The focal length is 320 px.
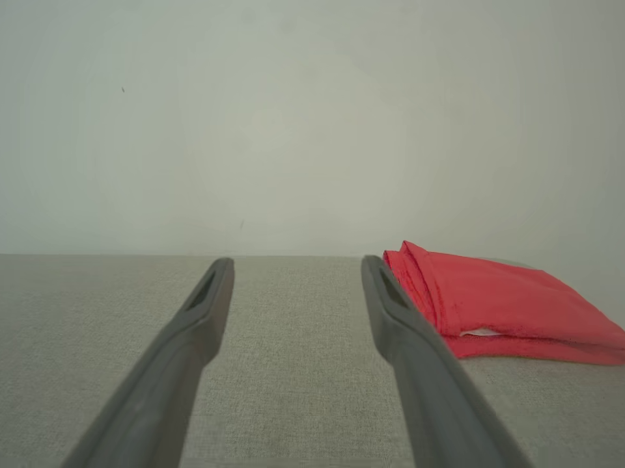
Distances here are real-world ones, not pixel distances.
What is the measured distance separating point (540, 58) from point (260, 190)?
51.3cm

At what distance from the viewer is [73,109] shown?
575mm

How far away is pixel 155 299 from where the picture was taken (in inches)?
13.96

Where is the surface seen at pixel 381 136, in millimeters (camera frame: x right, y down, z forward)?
(121, -169, 566)

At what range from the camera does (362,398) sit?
0.23m

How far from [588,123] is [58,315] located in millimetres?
819

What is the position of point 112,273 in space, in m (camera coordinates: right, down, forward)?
(-0.270, 0.053, 0.421)

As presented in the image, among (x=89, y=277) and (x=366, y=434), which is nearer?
(x=366, y=434)

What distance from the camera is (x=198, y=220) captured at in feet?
2.08

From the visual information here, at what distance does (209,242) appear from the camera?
0.65 metres

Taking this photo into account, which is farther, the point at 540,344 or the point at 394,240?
the point at 394,240

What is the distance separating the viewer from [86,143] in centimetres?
59.5

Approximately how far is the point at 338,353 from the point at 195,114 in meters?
0.49

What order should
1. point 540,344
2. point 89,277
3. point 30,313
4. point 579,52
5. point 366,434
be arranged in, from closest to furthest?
point 366,434 → point 540,344 → point 30,313 → point 89,277 → point 579,52

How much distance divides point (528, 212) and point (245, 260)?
52.7cm

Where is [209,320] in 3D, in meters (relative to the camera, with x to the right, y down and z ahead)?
(-0.027, 0.023, 0.083)

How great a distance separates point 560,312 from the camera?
0.29 m

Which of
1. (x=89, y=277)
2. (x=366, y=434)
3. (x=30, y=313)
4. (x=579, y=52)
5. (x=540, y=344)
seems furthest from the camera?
(x=579, y=52)

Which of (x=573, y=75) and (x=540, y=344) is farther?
(x=573, y=75)

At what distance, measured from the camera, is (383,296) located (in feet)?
0.29

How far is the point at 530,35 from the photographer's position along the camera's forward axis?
50.6cm

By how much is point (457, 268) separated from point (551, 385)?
0.494ft

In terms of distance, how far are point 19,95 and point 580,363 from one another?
91.4cm
